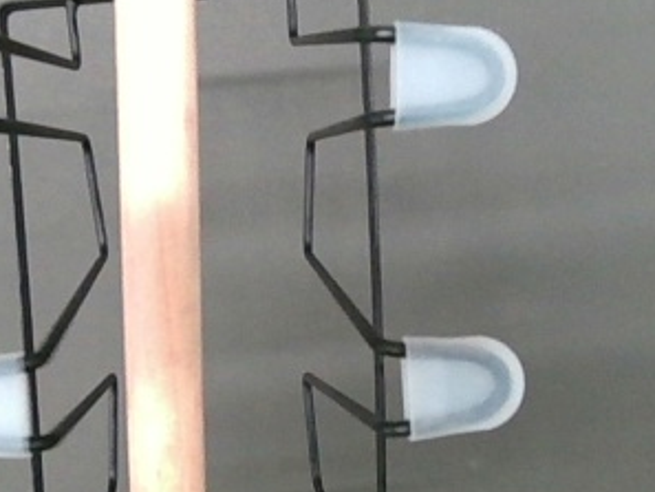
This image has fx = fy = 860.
Taking depth into account, the point at (576,184) and the rod located at (157,250) are 15.8 inches apart.
The point at (444,424) lies at a distance from the point at (7,76) of about 12.1 inches.
A string stretched from the point at (570,47) to the point at (554,102) would measure 1.2 inches.
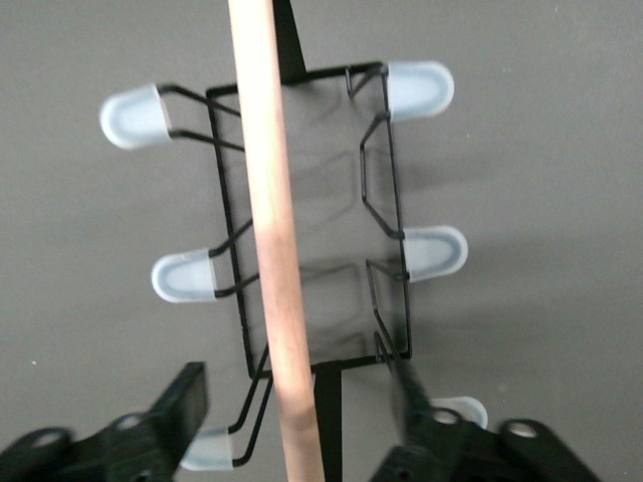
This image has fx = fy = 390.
Taking depth into account, the point at (555,273) and the rod located at (277,200) are 10.8 inches apart.
The point at (8,265) lies at a distance from the point at (508,276) of about 16.0 inches.
A string stretched from the point at (344,334) to the point at (562,318) would measure 7.0 inches.
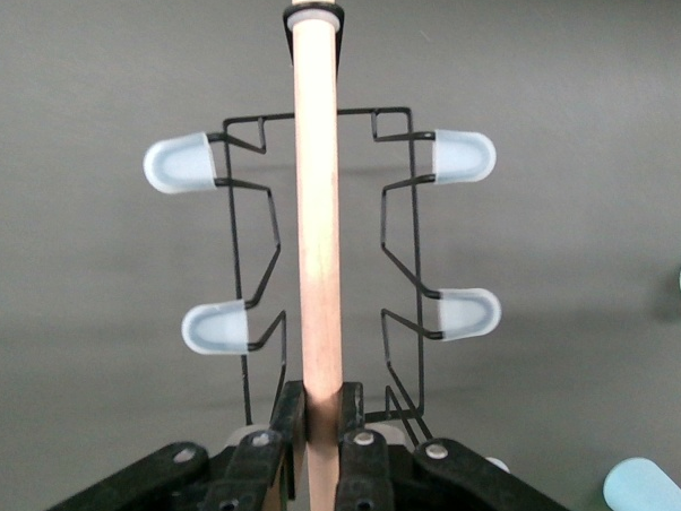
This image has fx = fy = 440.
Taking depth into account, the point at (100,159) and the point at (28,118) are 2.9 inches apart.
The black cup holder located at (413,232) lies at a distance from the point at (248,24) of about 10.3 inches.
A string stretched from the point at (384,166) to the point at (292,401) would measure 13.6 inches.
